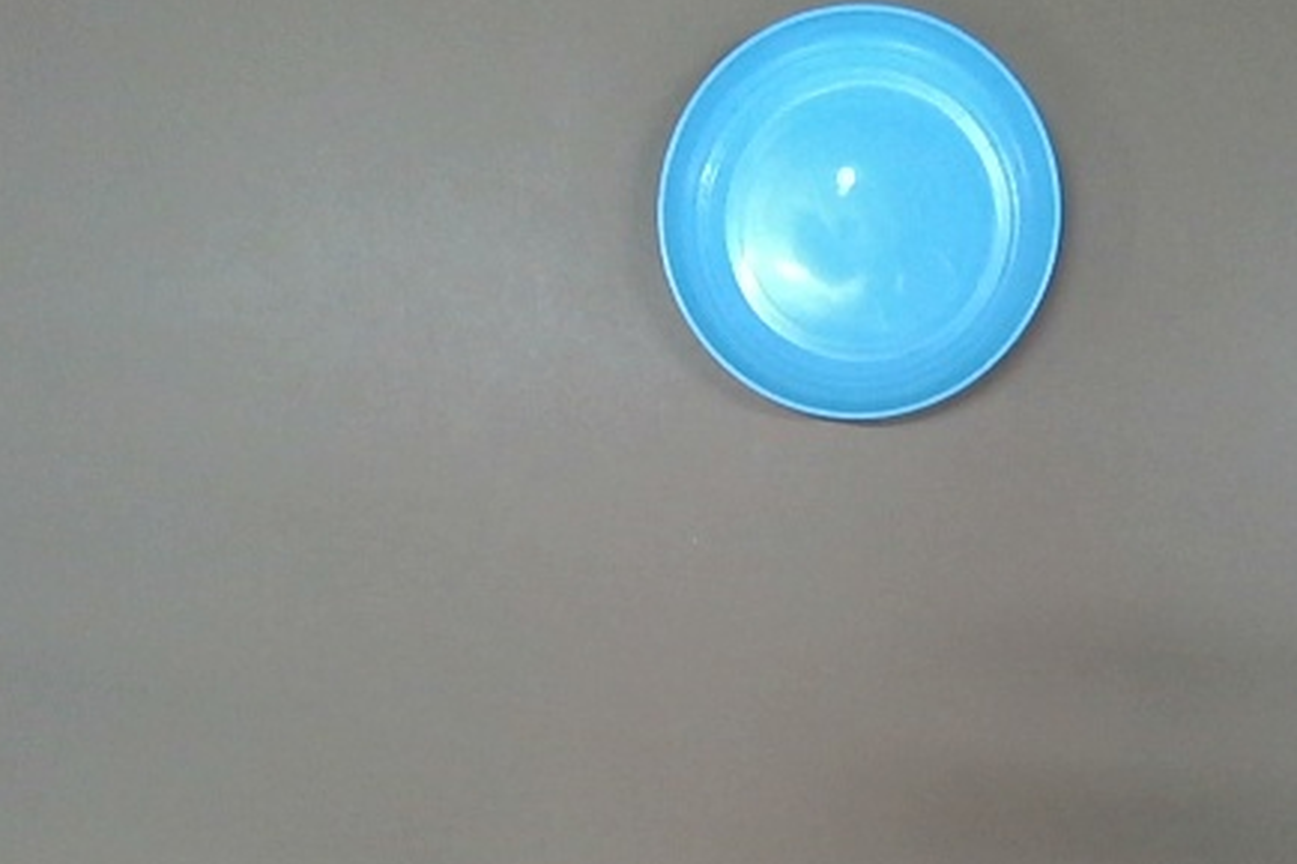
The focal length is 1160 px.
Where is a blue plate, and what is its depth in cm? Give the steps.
Position in the image: (862, 177)
Edge pixels: (860, 4), (860, 417)
Size in pixels = 417 − 4 = 413 px
Real size ≈ 19.9 cm
Depth = focal length × real size ÷ size in pixels = 1160 × 19.9 ÷ 413 = 55.9 cm
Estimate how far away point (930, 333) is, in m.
0.595
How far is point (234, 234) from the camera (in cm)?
60.6
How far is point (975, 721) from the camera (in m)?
0.631
